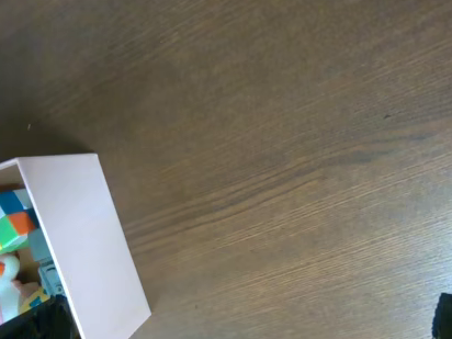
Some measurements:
**Question:** Does the colourful cube at x=0, y=221 lie on the left-hand or right-hand side of the gripper?
[A] left
[B] right
**Answer:** A

**Question:** Please say if the box at x=64, y=181 is on the left or right of the tool.
[A] left
[B] right
**Answer:** A

**Question:** How deep is the box at x=64, y=181 relative to the fingertips, in the gripper's pointing direction?
[A] 0.136 m
[B] 0.397 m
[C] 0.677 m
[D] 0.233 m
**Answer:** D

